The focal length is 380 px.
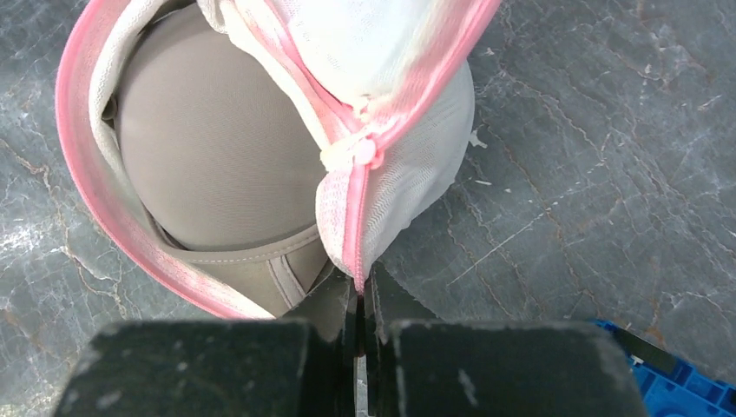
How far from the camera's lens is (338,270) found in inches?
4.40

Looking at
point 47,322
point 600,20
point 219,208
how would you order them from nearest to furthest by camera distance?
point 219,208, point 600,20, point 47,322

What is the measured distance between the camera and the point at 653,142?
187 millimetres

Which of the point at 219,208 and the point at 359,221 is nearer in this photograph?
the point at 359,221

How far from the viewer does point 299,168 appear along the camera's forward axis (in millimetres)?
137

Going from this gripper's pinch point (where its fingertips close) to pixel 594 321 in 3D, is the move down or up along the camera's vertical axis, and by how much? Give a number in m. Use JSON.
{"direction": "down", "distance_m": 0.037}

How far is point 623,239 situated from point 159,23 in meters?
0.232

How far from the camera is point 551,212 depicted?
7.56 inches

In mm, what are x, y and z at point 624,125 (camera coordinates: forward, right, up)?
(188, 131, 43)

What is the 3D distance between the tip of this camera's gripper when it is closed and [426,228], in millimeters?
59

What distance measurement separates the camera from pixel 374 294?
0.093m

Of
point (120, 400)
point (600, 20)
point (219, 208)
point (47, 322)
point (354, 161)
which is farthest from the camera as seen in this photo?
point (47, 322)

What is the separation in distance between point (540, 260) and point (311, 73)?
0.147 metres

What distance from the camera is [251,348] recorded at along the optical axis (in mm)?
33

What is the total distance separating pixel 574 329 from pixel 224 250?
5.29 inches

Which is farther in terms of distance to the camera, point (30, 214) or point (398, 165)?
point (30, 214)

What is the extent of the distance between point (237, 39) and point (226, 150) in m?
0.040

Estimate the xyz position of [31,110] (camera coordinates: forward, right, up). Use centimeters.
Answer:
(21.8, -19.6, 5.8)

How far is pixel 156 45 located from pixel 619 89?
21.3 centimetres

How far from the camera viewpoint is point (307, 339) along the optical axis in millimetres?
34

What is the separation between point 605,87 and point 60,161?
0.303 m

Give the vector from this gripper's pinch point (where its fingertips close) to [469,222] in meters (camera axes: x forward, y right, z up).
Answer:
(0.046, 0.056, 0.010)

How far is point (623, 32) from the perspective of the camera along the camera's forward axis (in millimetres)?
188

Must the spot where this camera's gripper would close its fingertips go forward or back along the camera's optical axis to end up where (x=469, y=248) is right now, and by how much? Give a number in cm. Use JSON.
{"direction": "forward", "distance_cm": 4.6}

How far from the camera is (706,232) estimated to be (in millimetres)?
185

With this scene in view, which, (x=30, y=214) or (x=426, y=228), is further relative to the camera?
(x=30, y=214)

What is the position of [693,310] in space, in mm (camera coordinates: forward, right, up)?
(186, 164, -50)
